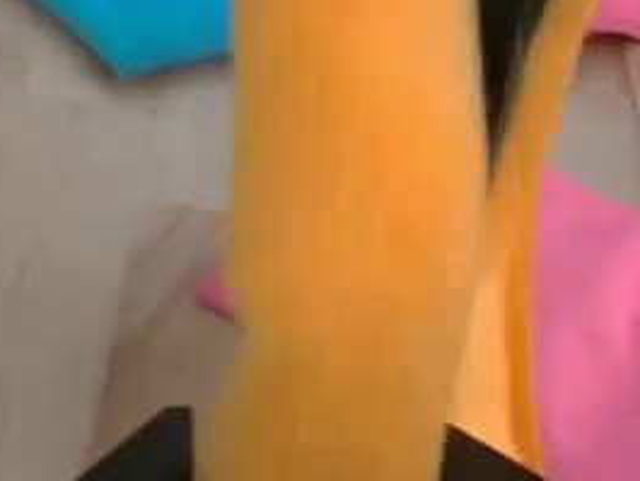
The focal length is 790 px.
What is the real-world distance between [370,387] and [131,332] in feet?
0.49

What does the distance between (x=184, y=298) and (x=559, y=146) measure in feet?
0.52

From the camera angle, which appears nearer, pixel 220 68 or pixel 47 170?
pixel 47 170

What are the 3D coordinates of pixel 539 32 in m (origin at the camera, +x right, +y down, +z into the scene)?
(0.032, -0.031, 0.124)

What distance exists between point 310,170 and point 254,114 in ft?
0.04

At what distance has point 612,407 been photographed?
0.722 ft

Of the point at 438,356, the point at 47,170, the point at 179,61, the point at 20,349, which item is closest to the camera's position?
the point at 438,356

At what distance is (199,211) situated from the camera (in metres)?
0.25

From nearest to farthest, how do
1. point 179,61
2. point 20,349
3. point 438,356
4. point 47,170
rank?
point 438,356 → point 20,349 → point 47,170 → point 179,61

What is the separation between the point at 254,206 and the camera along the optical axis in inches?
3.54

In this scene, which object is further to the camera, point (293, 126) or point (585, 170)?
point (585, 170)

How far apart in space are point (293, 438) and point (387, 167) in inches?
1.22

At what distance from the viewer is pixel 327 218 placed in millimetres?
86

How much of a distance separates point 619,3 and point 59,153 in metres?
0.23

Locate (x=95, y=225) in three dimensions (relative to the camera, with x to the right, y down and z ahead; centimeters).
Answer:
(-6.9, -0.4, 23.4)

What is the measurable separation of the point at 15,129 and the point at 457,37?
18.8 cm

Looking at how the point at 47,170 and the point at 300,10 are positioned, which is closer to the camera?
the point at 300,10

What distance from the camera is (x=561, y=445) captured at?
0.21 metres

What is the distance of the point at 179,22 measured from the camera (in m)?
0.27

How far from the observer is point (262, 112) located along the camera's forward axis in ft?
0.30

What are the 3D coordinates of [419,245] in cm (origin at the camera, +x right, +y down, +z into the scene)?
(1.0, 0.1, 8.7)

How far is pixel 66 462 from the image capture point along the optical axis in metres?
0.19

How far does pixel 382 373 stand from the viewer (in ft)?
0.27
